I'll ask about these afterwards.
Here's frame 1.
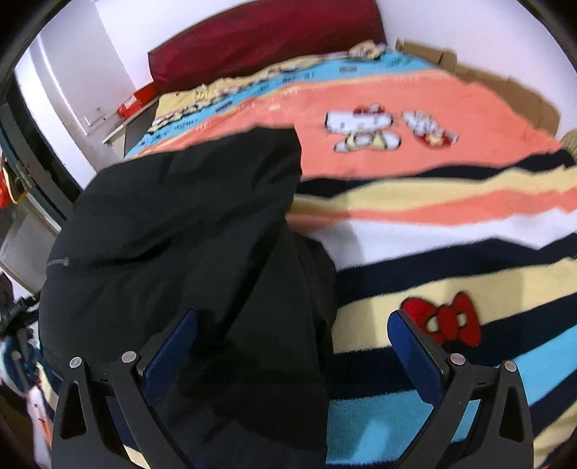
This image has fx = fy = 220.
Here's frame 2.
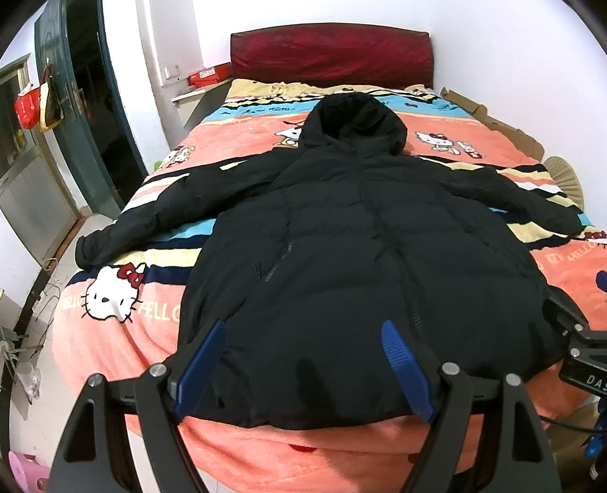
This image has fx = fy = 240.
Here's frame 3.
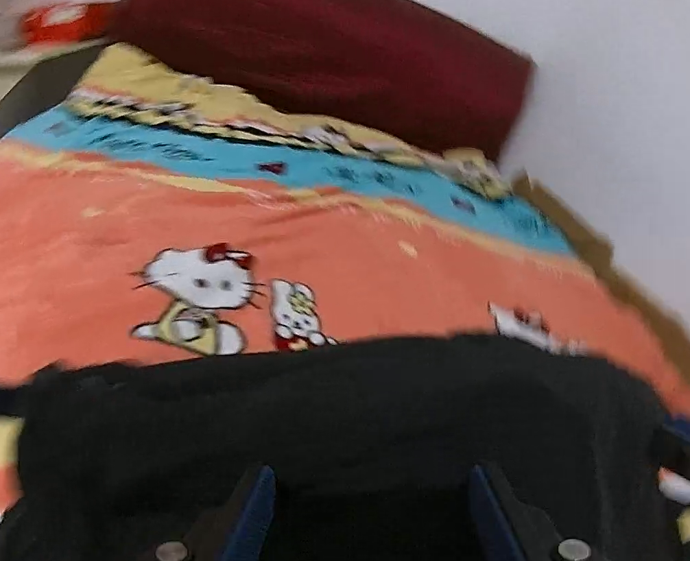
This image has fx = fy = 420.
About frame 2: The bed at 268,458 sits 18 centimetres from the camera.
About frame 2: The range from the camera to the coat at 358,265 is 21 centimetres.
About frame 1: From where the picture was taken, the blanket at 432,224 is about 19 centimetres away.
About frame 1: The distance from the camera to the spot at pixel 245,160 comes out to 17 centimetres.
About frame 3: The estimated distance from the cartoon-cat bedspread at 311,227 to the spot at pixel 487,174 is 90 centimetres.
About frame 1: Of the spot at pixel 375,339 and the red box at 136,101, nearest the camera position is the spot at pixel 375,339.
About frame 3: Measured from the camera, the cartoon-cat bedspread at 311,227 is 71 centimetres away.
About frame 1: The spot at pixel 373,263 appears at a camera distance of 19 centimetres.
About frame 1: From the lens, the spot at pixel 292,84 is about 65 centimetres away.
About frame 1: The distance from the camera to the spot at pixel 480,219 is 17 centimetres.
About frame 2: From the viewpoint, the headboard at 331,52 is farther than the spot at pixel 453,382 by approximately 120 centimetres.
